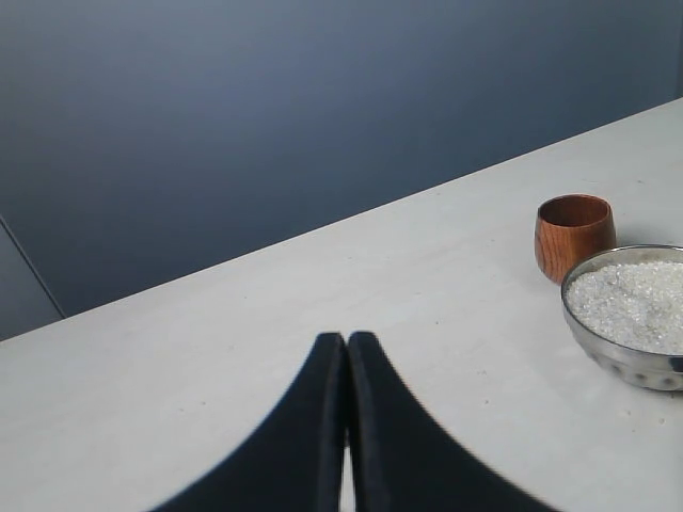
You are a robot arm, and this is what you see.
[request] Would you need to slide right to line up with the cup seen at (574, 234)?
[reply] yes
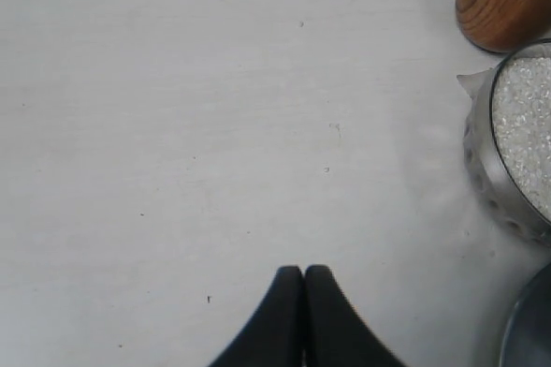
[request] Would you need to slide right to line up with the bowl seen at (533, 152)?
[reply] yes
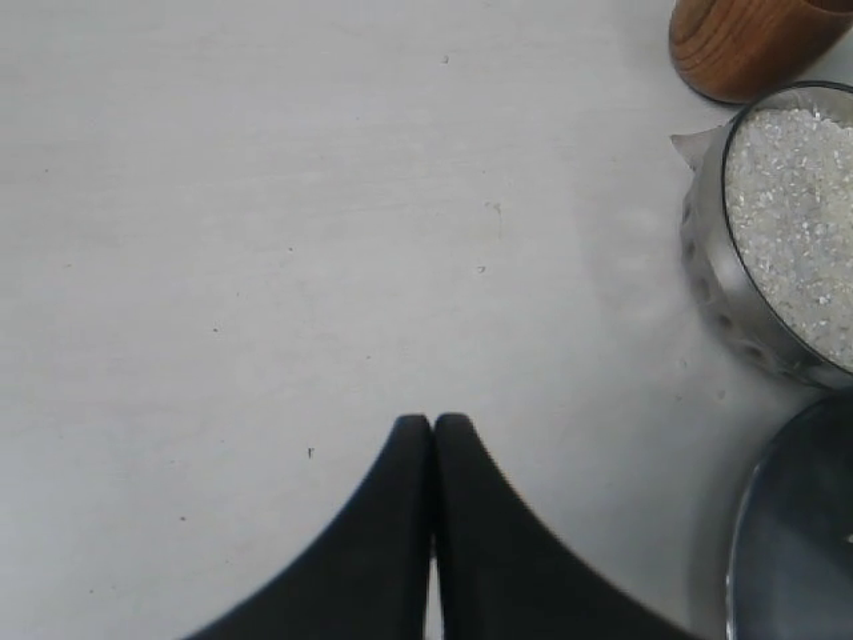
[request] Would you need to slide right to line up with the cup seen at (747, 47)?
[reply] yes
